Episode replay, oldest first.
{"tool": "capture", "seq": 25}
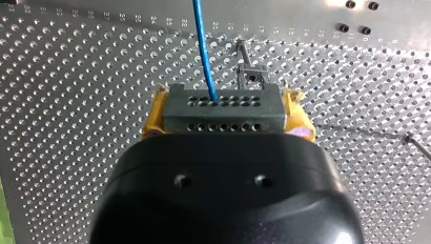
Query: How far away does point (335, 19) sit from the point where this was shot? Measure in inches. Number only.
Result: 16.2
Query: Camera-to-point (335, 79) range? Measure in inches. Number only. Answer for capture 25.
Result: 17.7
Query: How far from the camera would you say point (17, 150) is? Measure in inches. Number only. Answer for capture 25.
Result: 19.8
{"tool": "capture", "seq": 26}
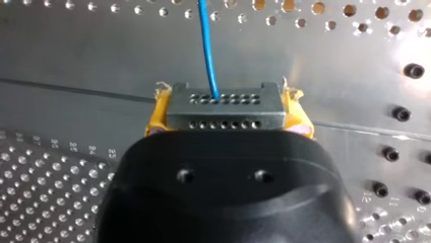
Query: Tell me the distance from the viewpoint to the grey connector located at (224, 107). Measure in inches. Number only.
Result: 4.8
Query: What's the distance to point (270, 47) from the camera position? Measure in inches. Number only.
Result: 8.7
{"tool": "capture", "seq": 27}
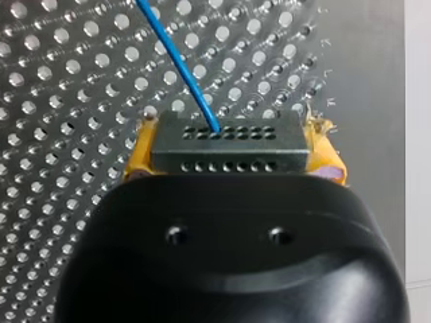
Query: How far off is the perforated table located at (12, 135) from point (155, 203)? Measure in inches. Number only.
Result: 9.8
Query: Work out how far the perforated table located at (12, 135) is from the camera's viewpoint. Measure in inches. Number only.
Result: 11.5
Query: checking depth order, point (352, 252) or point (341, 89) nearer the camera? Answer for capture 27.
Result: point (352, 252)
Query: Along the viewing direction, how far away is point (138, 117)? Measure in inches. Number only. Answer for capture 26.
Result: 10.4
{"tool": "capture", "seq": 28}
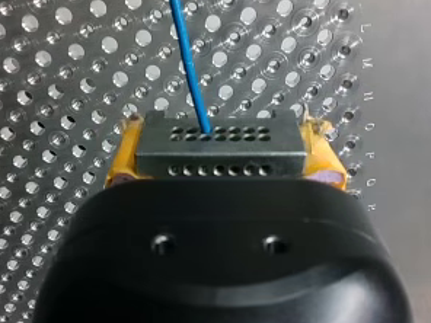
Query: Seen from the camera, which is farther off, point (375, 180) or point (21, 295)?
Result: point (21, 295)
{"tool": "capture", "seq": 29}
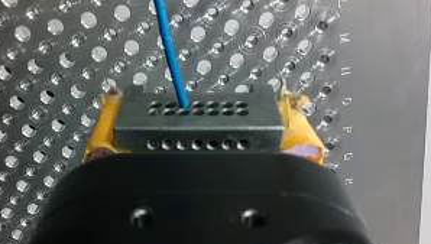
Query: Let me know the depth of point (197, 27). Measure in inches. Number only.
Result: 10.1
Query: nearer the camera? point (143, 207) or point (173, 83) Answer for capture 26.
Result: point (143, 207)
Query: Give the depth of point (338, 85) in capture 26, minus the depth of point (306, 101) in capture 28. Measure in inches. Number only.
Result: -1.9
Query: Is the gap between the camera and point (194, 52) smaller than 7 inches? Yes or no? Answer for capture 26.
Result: No
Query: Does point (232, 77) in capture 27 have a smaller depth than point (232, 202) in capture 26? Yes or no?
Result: No
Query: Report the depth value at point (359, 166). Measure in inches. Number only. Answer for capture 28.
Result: 11.4
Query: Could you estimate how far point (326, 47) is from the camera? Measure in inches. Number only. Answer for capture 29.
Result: 10.4
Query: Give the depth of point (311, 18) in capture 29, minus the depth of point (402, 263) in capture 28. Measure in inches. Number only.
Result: -2.7
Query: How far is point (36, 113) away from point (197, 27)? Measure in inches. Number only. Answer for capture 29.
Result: 4.6
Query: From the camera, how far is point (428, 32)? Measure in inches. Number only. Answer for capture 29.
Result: 10.4
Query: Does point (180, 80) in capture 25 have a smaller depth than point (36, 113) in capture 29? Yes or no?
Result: No
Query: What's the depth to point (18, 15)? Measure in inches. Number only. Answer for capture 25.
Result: 16.0
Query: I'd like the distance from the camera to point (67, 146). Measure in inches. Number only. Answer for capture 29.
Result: 11.2
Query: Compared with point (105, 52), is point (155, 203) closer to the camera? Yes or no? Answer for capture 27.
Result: Yes
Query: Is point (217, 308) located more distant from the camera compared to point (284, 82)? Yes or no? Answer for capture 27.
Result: No
